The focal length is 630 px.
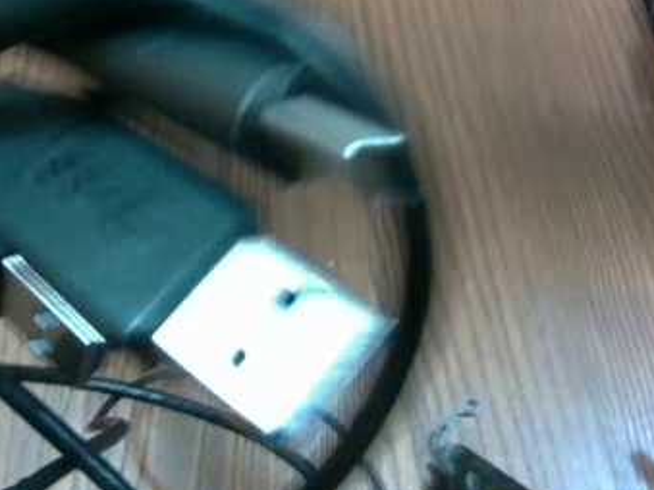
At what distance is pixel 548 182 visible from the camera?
40.4cm

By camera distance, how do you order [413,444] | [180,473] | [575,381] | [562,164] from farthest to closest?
1. [562,164]
2. [575,381]
3. [413,444]
4. [180,473]

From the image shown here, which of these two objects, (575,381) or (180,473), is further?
(575,381)

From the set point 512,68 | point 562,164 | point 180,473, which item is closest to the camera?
point 180,473

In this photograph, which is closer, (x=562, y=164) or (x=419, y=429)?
(x=419, y=429)

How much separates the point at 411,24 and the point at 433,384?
254 mm

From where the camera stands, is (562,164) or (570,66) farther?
(570,66)

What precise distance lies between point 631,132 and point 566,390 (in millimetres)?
179

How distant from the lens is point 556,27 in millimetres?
464

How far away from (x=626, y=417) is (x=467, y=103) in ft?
0.67

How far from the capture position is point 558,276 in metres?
0.38

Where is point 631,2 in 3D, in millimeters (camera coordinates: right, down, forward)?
(210, -170, 481)

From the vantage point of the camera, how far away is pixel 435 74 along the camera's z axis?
434 mm

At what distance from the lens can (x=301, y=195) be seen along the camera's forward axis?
1.249 feet

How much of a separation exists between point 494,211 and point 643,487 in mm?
158

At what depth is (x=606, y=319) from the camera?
1.202ft

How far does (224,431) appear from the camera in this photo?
314 millimetres

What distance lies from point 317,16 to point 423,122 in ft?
0.37

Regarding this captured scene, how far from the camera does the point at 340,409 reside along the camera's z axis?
1.056ft

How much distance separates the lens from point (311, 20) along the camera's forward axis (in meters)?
0.45

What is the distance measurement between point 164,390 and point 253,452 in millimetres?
56

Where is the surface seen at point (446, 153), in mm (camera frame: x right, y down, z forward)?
(71, -57, 406)

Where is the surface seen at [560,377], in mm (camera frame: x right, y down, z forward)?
(118, 68, 348)
